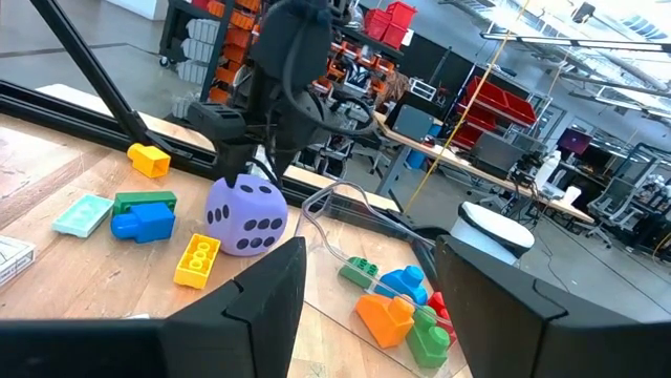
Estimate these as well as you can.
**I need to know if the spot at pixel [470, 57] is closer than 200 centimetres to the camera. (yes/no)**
No

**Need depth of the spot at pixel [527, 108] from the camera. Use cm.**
480 centimetres

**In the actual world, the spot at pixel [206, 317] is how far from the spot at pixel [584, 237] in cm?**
637 centimetres

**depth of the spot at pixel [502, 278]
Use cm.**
7 centimetres

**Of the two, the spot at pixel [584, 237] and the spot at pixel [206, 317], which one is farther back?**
The spot at pixel [584, 237]

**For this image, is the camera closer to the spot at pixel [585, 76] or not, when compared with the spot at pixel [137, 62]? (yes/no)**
No

